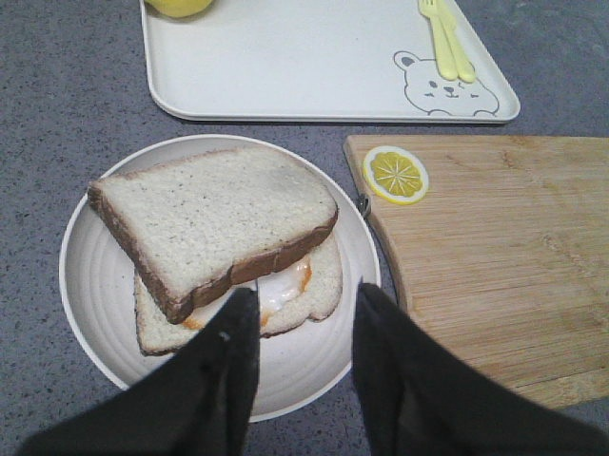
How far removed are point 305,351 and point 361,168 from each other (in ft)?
0.515

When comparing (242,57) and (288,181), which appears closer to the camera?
(288,181)

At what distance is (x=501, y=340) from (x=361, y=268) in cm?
11.0

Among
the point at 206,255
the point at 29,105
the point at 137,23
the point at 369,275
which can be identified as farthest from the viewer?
the point at 137,23

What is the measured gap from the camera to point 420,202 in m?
0.381

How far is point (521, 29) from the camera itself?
634mm

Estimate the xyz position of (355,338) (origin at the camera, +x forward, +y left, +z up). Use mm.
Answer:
(111, -12, -31)

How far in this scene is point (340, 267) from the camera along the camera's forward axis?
0.325 m

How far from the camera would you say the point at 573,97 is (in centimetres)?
57.5

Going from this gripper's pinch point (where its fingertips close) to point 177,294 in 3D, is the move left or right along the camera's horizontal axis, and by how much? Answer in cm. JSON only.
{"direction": "left", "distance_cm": 6.4}

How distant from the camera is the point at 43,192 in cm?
31.5

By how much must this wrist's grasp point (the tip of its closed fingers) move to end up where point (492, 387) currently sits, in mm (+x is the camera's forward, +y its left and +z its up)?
(-46, -28, 7)

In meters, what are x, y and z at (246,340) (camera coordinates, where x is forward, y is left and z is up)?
(0.092, 0.011, -0.026)

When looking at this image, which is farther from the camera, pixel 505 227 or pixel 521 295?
pixel 505 227

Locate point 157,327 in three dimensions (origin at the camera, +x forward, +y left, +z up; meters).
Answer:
(0.270, 0.084, -0.068)

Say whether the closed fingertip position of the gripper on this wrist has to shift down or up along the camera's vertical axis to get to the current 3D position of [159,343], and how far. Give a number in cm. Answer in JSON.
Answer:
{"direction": "down", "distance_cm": 4.3}

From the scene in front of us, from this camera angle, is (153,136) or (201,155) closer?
(201,155)

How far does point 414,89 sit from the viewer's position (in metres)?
0.486

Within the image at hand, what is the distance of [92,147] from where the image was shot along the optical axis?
34.4cm

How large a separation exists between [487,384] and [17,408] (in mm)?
259

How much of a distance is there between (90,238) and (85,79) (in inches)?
6.05

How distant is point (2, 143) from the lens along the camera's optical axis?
1.068 ft

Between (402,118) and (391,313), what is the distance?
36.8cm

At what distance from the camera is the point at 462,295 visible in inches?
13.49

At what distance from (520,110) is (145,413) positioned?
551mm

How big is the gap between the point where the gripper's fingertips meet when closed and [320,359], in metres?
0.190

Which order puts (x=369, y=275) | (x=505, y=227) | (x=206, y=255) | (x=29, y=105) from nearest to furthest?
(x=206, y=255) → (x=369, y=275) → (x=29, y=105) → (x=505, y=227)
